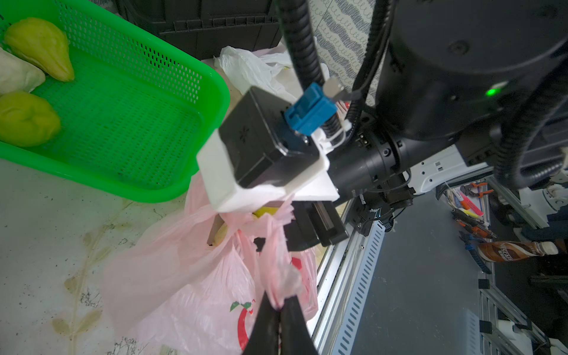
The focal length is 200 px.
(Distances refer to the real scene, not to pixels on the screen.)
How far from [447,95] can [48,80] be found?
0.55 metres

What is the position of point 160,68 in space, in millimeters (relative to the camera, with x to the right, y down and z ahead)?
(-231, -189, 387)

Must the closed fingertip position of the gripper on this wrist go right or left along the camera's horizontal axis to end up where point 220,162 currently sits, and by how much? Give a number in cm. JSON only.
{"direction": "left", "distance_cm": 2.4}

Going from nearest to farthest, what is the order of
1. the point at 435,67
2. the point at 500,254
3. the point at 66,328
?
the point at 435,67
the point at 66,328
the point at 500,254

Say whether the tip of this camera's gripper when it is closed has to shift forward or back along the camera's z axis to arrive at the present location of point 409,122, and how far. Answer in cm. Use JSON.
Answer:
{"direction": "forward", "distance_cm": 2.2}

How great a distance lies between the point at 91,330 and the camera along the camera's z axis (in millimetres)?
267

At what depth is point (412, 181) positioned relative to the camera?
0.41m

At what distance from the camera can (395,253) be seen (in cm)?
54.1

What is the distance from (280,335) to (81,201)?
1.290ft

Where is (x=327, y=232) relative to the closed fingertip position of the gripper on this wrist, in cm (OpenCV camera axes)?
(3.4, -1.0, 4.7)

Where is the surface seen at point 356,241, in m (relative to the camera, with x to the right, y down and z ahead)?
(0.193, 0.162, 0.502)

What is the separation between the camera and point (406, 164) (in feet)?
0.50

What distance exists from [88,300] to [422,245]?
764 mm

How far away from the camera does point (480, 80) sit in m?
0.08

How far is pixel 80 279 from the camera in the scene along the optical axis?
0.915 ft

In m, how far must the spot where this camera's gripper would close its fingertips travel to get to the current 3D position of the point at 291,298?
0.02

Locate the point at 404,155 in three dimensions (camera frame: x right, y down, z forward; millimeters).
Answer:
(93, -12, 148)

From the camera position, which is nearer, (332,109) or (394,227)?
(332,109)

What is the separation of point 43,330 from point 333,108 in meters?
0.42

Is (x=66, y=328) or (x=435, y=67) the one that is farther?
(x=66, y=328)

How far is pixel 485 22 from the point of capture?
8.1 cm

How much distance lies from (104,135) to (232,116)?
39.6 centimetres

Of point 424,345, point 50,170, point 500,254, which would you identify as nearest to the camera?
point 50,170

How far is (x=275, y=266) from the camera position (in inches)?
3.29

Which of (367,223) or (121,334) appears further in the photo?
(367,223)

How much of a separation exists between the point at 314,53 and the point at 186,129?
1.331 ft

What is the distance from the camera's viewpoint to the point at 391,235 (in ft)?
1.83
